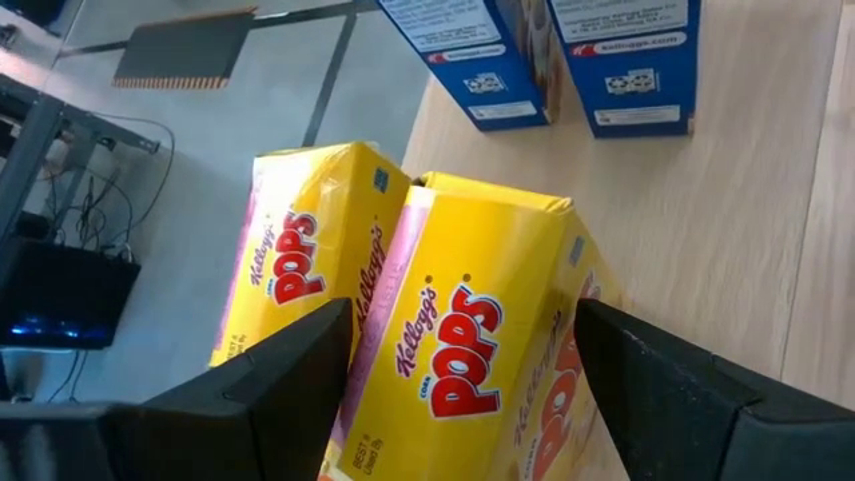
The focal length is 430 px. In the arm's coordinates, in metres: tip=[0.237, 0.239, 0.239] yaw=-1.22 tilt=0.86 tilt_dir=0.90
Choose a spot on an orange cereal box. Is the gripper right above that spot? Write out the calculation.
Orange cereal box: at (327, 195)
Spot straight below the gripper: (470, 319)
Offset right in the picture ≈ -0.031 m
Offset up in the picture ≈ 0.033 m
Picture right, in the arm's axes = (cos(yaw), sin(yaw)) = (cos(-1.22), sin(-1.22)) = (0.344, -0.939)
Picture up, in the arm's axes = (-sin(yaw), cos(yaw)) = (0.939, 0.344)
Move = offset right × picture right + offset up × picture up = -0.031 × (0.344, -0.939) + 0.033 × (0.939, 0.344) = (0.020, 0.040) m
Goal = tip + move = (0.237, 0.239) + (0.020, 0.040) = (0.257, 0.279) m
Length of the move = √(0.020² + 0.040²) = 0.045 m
Lined up (within 0.02 m)? 0.045 ≥ 0.02, so no
